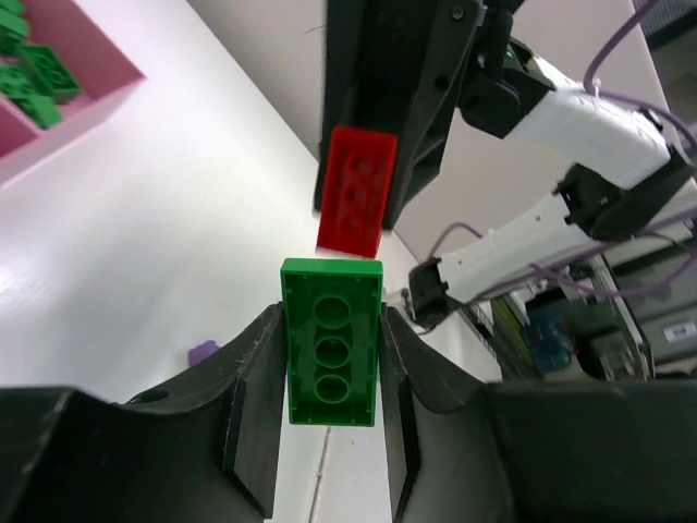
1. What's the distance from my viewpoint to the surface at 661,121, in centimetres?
44.6 centimetres
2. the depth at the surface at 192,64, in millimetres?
621 millimetres
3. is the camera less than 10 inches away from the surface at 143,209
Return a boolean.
False
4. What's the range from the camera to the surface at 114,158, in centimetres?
44.1 centimetres
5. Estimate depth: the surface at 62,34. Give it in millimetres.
406 millimetres
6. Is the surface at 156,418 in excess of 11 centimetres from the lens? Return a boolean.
False
